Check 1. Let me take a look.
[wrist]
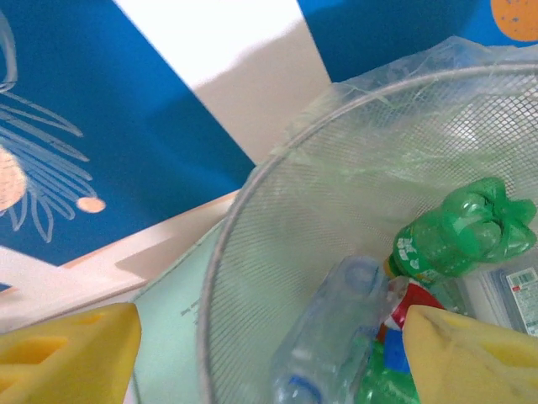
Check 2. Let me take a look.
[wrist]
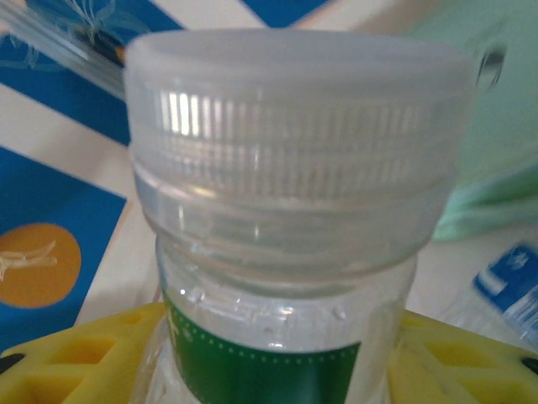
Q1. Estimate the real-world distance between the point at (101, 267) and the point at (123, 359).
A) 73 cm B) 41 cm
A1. A

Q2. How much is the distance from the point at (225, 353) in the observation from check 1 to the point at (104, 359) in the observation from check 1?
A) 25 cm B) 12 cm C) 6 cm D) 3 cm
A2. B

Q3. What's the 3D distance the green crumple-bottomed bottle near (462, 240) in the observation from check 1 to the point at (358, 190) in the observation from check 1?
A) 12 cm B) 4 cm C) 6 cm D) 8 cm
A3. D

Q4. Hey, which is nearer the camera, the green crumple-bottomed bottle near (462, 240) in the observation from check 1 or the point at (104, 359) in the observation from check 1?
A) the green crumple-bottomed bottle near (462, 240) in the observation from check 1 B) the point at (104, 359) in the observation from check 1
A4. B

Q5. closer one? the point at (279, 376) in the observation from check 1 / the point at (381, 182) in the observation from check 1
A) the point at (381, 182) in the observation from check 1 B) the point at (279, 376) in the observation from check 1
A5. B

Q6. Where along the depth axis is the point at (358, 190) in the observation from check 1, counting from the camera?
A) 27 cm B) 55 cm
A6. A

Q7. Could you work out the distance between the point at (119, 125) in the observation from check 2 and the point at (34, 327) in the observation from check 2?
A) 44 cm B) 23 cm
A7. A

